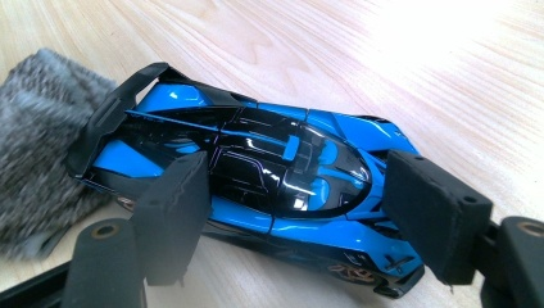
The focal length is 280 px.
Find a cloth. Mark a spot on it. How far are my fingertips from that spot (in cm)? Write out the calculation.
Where the fingertips would meet: pixel (293, 169), depth ≈ 11.2 cm
Cloth: pixel (39, 128), depth ≈ 11.0 cm
Ahead = object depth − fingertip depth = 11.0 − 11.2 = -0.2 cm
Right of the fingertips ≈ -10.1 cm
Down from the fingertips ≈ -1.6 cm
Distance = √(ahead² + right² + down²) = √((-0.2)² + (-10.1)² + (-1.6)²) = 10.2 cm
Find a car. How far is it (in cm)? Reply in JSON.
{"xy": [270, 161], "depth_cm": 10.2}
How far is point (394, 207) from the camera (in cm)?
9.2
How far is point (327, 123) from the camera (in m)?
0.123
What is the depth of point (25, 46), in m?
0.219
